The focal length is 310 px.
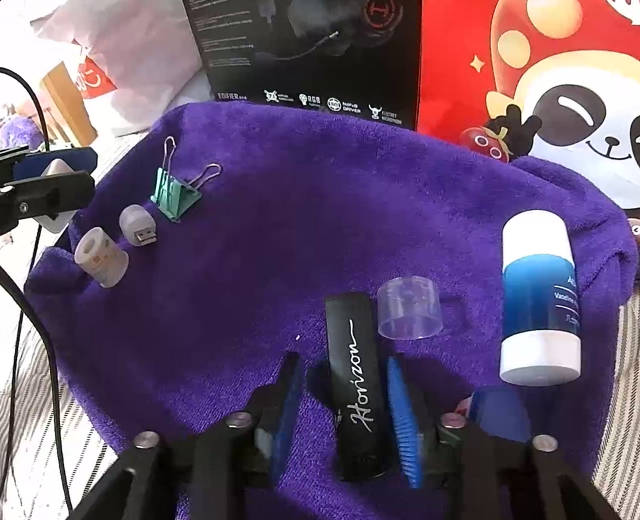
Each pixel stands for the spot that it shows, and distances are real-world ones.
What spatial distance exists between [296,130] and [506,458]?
0.657 feet

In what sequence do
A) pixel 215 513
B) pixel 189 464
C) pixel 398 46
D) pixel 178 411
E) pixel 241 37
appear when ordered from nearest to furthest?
1. pixel 215 513
2. pixel 189 464
3. pixel 178 411
4. pixel 398 46
5. pixel 241 37

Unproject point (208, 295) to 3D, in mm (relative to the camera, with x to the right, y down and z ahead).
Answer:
(-60, 18, 159)

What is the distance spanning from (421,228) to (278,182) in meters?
0.10

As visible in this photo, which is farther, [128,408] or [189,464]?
[128,408]

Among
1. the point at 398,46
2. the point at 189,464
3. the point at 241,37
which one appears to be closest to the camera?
the point at 189,464

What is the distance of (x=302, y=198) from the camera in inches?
7.23

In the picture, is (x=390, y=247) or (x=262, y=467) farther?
(x=390, y=247)

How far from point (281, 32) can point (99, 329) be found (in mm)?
240

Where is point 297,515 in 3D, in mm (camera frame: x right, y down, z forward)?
(-12, 104, 95)

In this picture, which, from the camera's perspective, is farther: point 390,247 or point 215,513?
point 390,247

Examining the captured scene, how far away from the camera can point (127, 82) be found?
0.735ft

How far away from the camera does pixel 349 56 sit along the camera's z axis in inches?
7.01

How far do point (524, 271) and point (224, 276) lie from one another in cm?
14.8

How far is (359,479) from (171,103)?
0.36 metres

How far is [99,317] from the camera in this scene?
164mm

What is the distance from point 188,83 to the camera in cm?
26.8

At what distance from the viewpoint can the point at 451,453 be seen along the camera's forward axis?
62 mm

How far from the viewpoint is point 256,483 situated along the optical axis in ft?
0.20

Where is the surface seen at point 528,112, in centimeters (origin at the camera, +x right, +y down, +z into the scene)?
(10.6, -8.0, 12.1)

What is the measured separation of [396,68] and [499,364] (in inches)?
7.17

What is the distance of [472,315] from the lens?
12.9 centimetres

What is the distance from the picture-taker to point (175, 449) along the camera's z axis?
68 millimetres
